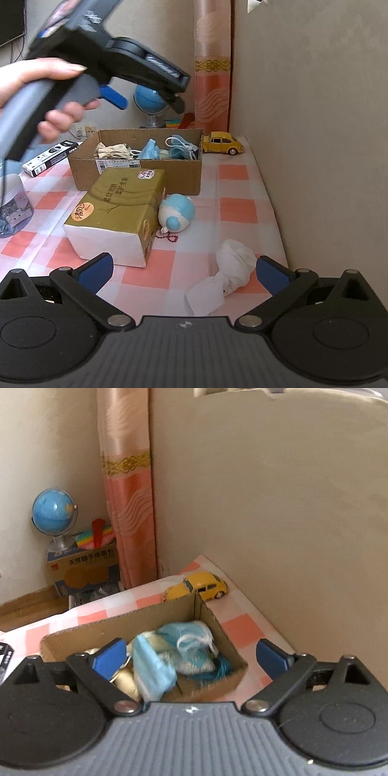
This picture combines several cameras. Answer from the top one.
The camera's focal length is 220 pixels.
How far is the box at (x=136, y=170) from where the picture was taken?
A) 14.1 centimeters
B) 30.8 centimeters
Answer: B
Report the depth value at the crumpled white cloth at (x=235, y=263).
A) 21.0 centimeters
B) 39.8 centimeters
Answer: A
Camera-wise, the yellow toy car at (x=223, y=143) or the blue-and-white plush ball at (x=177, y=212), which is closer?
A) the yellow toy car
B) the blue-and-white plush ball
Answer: B
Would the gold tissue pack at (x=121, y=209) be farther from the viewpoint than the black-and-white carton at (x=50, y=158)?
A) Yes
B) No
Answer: B
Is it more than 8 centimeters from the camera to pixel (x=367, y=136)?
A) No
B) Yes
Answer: B
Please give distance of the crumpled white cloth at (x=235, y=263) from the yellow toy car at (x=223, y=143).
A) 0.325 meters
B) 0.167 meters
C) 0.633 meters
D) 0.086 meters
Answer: A
